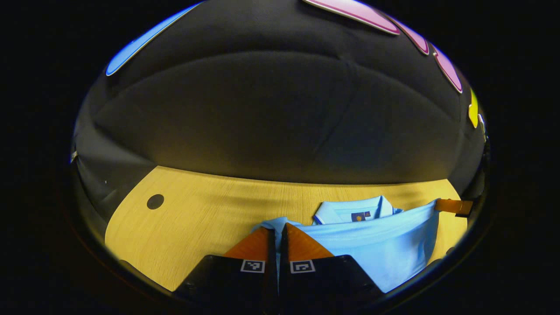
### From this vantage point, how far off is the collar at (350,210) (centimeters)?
23.3 cm

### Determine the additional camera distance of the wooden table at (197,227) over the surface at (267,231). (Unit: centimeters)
7.8 cm

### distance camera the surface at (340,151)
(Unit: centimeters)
19.8 cm

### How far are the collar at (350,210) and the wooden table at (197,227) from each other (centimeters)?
29.1 cm

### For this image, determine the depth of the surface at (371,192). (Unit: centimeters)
26.6 cm

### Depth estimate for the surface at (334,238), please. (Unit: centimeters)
16.0 cm

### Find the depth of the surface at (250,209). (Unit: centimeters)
24.1 cm

